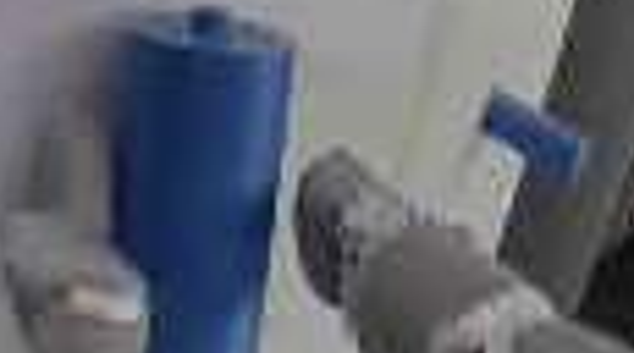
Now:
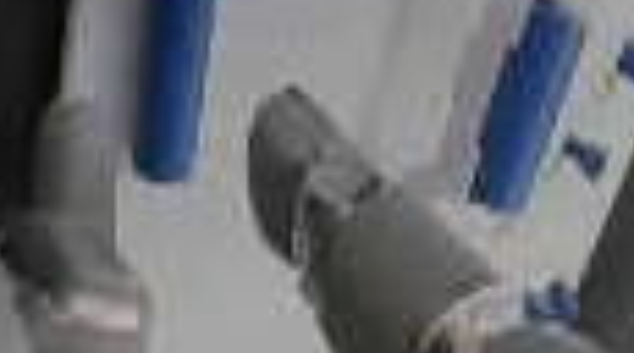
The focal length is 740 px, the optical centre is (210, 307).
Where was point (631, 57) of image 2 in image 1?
[499, 116]
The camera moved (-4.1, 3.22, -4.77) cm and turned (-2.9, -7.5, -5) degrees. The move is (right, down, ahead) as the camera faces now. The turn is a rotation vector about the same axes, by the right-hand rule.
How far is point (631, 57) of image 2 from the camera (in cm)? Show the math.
Same point in image 1: (499, 116)
Lens distortion: too large to triangulate
Estimated depth ≈ 30.3 cm
